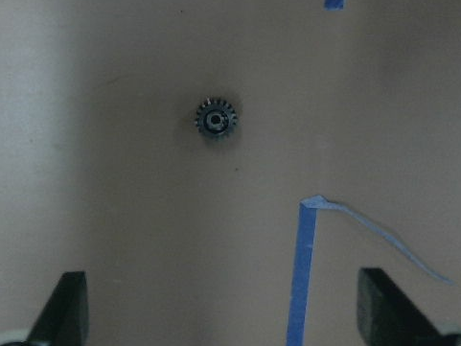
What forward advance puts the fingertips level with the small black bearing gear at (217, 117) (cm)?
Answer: That'd be 7.6 cm.
